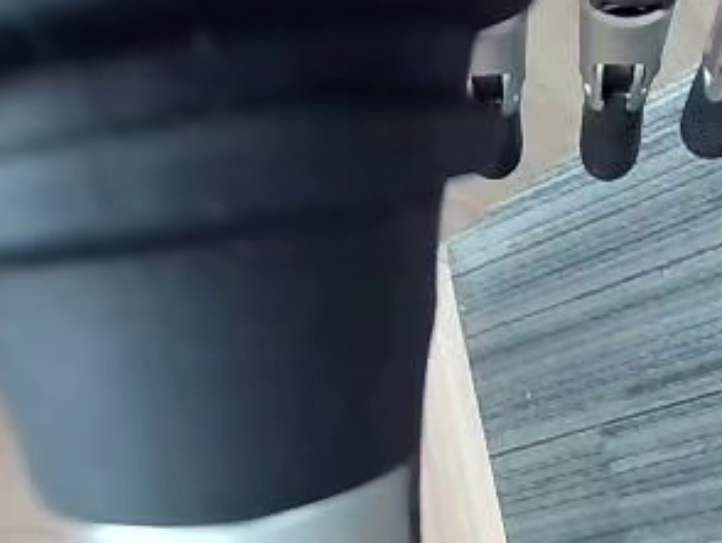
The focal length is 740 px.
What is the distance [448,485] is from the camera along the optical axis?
2.153 feet

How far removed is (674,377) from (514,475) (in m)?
0.18

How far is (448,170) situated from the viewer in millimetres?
67

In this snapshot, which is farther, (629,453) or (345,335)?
(629,453)

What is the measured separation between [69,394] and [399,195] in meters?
0.03

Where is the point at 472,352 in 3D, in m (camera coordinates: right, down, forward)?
(0.111, 0.080, 0.725)

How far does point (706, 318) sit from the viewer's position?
589 mm

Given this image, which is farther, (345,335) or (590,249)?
(590,249)

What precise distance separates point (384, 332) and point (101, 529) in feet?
0.09

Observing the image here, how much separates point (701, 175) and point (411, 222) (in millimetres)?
629

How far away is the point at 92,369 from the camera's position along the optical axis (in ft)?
0.20

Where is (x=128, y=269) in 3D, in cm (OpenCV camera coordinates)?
(-1.6, 0.0, 5.7)

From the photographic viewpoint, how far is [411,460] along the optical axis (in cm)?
7.1

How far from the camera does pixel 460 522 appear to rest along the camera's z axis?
2.104 ft

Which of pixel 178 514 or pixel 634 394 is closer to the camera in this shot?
pixel 178 514

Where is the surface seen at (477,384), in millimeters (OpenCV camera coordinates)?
(114, 111, 714)

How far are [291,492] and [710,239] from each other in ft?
2.03

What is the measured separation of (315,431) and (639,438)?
1.996 feet

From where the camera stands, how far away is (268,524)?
0.208ft

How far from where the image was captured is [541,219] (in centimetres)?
70.7

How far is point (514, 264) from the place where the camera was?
0.72m
